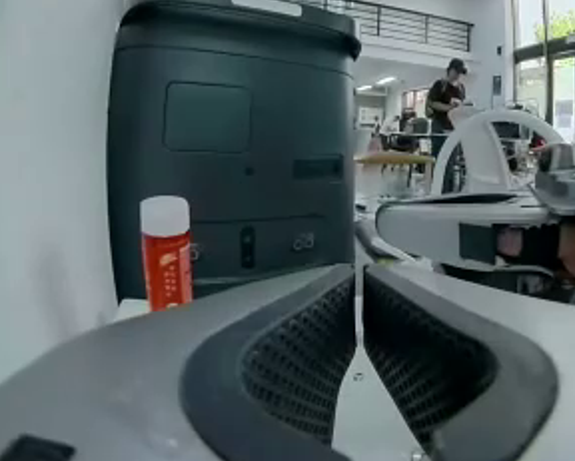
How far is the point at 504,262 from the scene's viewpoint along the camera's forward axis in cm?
13.4

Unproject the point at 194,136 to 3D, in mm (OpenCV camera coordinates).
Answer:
(-170, -158, 523)

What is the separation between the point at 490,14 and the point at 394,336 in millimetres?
7429

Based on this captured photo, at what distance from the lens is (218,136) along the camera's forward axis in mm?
533

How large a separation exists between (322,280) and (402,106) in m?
6.57

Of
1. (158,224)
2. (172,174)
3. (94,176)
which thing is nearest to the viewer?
(158,224)

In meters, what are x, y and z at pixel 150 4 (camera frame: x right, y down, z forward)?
(-0.246, -0.343, 0.393)

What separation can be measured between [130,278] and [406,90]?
256.35 inches

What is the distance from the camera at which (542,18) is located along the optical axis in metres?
3.41

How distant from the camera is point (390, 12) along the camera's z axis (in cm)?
480.4

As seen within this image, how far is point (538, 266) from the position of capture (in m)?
0.13

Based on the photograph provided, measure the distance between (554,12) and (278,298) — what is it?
22.211 ft

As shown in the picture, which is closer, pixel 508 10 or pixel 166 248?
pixel 166 248

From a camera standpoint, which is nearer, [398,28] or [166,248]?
[166,248]

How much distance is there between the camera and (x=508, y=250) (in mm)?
131

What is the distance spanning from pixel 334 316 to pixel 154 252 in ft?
1.06

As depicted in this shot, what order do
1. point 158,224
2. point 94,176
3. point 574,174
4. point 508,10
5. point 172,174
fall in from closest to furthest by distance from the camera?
point 574,174, point 158,224, point 94,176, point 172,174, point 508,10

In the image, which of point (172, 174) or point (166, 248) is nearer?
point (166, 248)

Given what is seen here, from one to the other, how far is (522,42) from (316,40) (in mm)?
6631

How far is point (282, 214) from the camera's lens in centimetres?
62.1

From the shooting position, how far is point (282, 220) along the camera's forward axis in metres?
0.62

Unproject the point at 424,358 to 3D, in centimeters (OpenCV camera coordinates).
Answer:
(3.7, 3.9, 8.6)

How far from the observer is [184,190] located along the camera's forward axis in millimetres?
552
